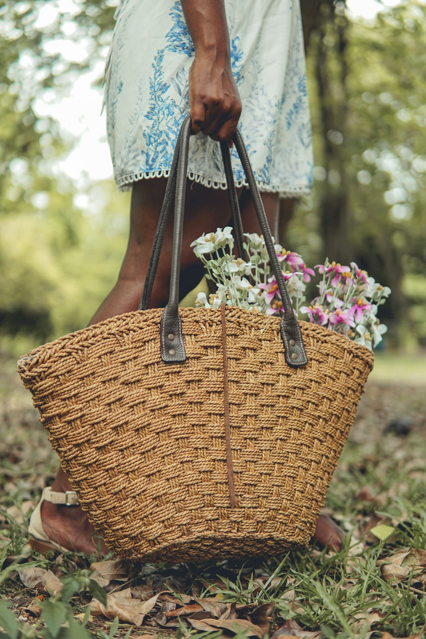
i need the depth for the woven straw tote bag
Reply in plain English.

The depth of the woven straw tote bag is 1.090 metres.

Please tell me the depth of the leather bag handle seen at column 172, row 305 as seen from the camera. Reply in plain English.

Measured from the camera, the leather bag handle seen at column 172, row 305 is 1.073 metres away.

In this picture, how far from the camera is the bouquet of flowers? Reply in plain English.

Along the camera's viewing axis, the bouquet of flowers is 1.211 metres out.

What's the spatial distance between the white strap sandal seen at column 38, row 524 and the bouquet of flowers seen at column 262, row 289? Reply in plain English.

The bouquet of flowers seen at column 262, row 289 lies at a distance from the white strap sandal seen at column 38, row 524 of about 0.525 metres.

